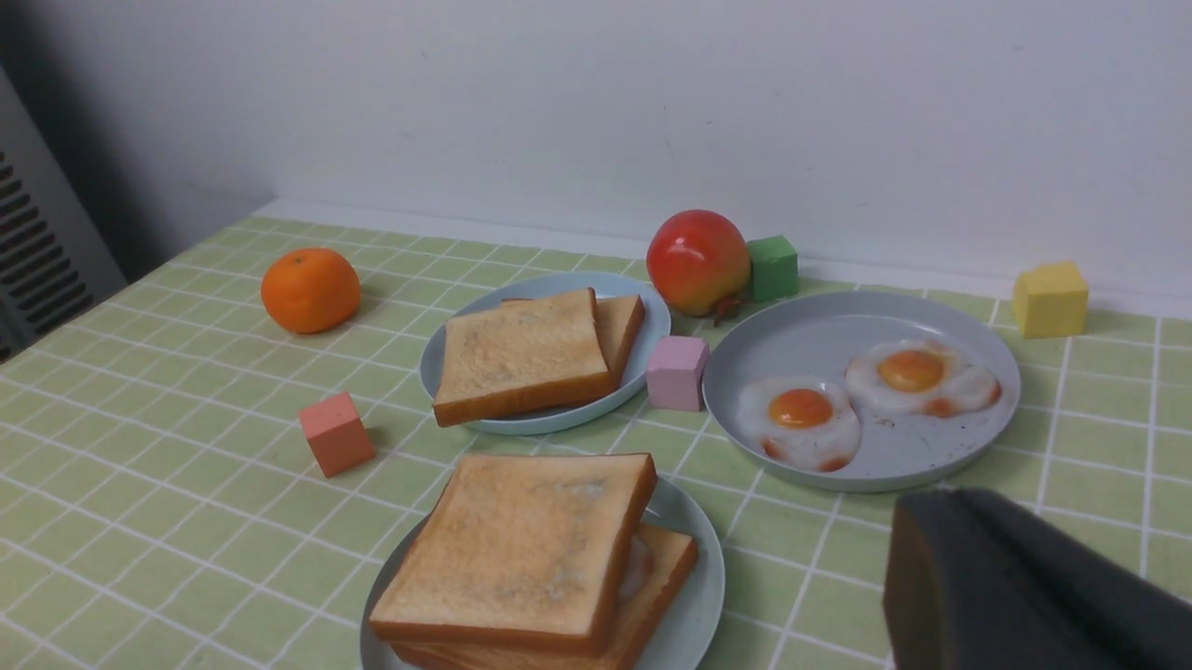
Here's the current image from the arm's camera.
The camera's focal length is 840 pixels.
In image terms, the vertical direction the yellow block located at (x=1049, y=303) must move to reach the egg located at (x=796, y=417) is down.
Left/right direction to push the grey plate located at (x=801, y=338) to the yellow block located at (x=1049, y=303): right.
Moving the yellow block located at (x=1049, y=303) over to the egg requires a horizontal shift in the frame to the left.
